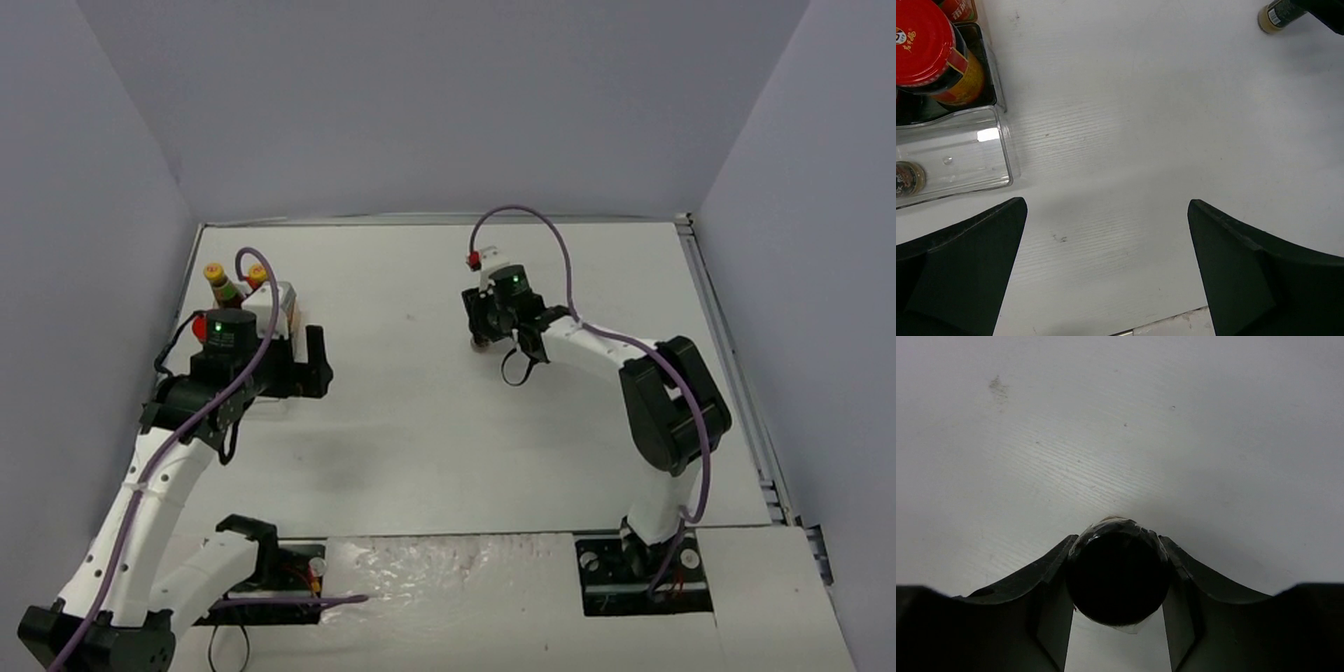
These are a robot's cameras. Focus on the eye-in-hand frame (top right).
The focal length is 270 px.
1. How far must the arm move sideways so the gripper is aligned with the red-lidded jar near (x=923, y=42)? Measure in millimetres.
left: 127
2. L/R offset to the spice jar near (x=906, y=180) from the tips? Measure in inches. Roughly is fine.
left: 8
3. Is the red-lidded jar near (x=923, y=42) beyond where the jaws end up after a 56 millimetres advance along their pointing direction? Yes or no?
yes
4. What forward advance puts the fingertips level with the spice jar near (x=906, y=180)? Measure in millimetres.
87
